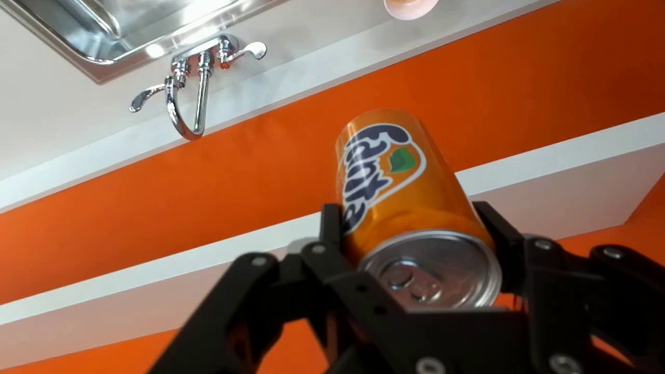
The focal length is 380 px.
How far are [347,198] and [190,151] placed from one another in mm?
732

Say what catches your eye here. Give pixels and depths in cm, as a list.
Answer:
- soda can (415,210): 13.6 cm

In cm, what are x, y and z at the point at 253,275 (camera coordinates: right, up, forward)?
(-2.4, -2.7, 11.0)

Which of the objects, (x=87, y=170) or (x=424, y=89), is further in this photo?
(x=87, y=170)

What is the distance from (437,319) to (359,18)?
0.747m

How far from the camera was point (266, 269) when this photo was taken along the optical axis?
0.113m

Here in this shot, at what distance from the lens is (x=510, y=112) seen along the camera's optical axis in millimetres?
596

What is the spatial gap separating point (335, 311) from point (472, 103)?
1.963 ft

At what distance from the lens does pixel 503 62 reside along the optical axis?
642 mm

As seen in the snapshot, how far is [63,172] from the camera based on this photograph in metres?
0.931

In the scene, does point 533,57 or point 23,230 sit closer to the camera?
point 533,57

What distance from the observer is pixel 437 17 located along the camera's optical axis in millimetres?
718

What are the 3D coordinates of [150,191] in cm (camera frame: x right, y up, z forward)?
(-39.5, -2.0, 80.7)

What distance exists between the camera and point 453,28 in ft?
2.274

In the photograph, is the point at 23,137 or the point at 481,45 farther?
the point at 23,137

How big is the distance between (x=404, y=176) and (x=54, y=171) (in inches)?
42.49

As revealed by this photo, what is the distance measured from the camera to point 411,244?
0.434 ft

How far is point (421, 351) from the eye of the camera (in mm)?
73
